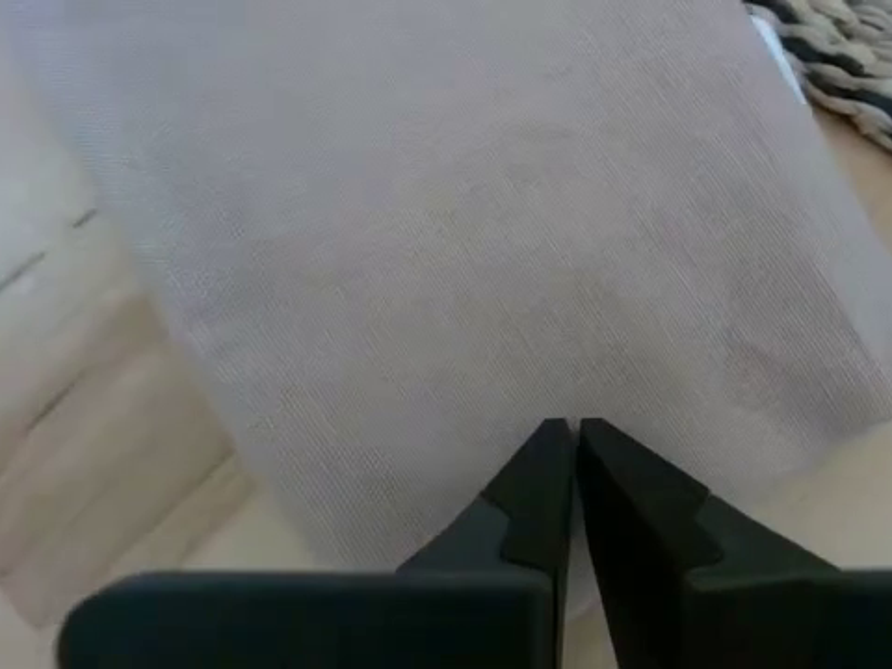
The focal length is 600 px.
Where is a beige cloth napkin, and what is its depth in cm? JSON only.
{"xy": [487, 212], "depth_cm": 11.2}
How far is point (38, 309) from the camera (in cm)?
10.6
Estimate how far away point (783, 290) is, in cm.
11.2
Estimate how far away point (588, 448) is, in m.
0.091
